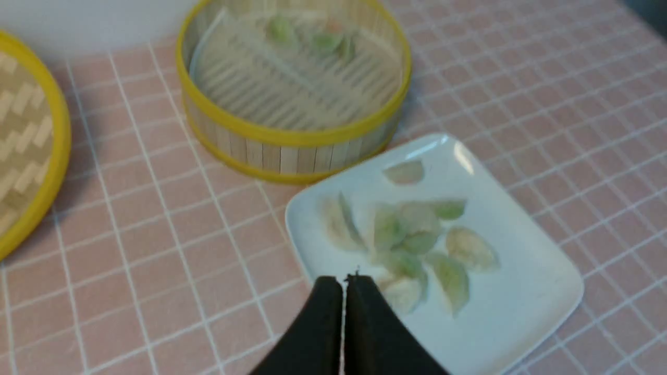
Operator: Quick check: the whitish dumpling at (469,249) wider than 5cm?
Robot: Nope.
Operator: camera to the whitish dumpling at (469,249) distance pls
No need to be exact. Answer in a sentence.
Robot: It's about 48cm away.
Operator: i need the depth for the plate at (527,296)
No need to be exact. Tell me briefly.
Robot: About 46cm.
